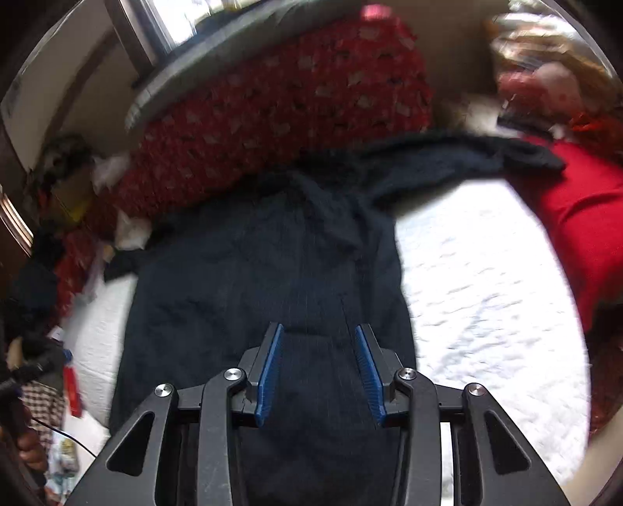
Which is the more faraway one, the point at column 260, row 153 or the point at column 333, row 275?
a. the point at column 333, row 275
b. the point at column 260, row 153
b. the point at column 260, row 153
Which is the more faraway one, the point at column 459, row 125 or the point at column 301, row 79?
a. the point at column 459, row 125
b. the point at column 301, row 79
a. the point at column 459, row 125
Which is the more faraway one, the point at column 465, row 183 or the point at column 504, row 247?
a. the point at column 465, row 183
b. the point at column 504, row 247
a. the point at column 465, row 183
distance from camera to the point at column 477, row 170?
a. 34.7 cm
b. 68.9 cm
a. 34.7 cm
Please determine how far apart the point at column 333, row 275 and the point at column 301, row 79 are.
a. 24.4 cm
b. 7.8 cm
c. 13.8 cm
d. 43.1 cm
d. 43.1 cm
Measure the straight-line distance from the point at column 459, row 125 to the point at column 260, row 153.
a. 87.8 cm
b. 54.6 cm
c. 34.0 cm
b. 54.6 cm
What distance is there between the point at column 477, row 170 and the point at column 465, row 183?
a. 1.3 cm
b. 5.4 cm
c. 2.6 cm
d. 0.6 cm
b. 5.4 cm
